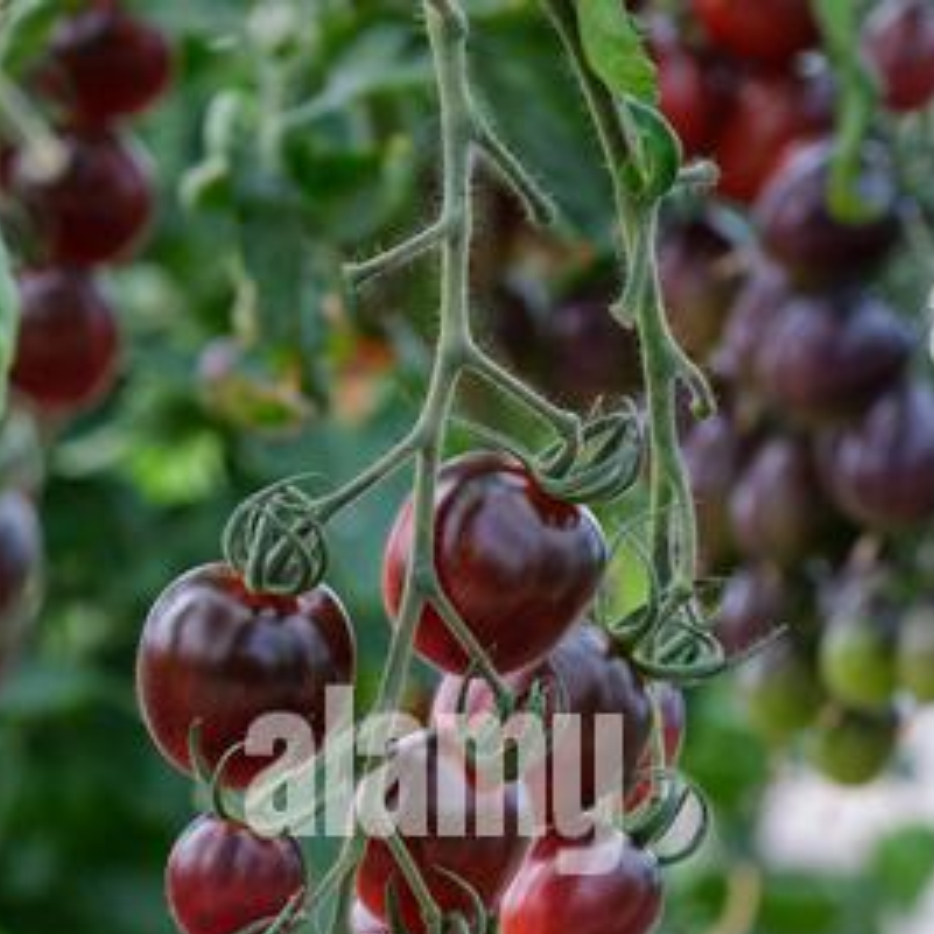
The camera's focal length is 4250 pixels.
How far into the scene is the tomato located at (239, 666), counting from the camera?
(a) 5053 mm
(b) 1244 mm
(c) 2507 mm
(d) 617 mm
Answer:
(d) 617 mm
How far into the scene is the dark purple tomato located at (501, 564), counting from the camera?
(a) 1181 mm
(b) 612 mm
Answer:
(b) 612 mm
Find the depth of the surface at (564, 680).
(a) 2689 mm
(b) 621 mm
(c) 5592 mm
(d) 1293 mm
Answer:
(b) 621 mm
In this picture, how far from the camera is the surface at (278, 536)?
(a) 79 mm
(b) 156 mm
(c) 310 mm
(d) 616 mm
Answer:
(d) 616 mm
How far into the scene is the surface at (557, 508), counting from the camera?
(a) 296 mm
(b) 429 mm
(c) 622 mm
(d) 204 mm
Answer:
(c) 622 mm
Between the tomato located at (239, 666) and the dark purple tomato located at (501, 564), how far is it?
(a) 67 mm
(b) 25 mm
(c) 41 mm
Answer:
(c) 41 mm
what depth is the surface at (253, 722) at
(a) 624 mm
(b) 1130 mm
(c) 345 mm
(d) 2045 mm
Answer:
(a) 624 mm
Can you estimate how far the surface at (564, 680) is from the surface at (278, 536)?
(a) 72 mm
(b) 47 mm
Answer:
(b) 47 mm
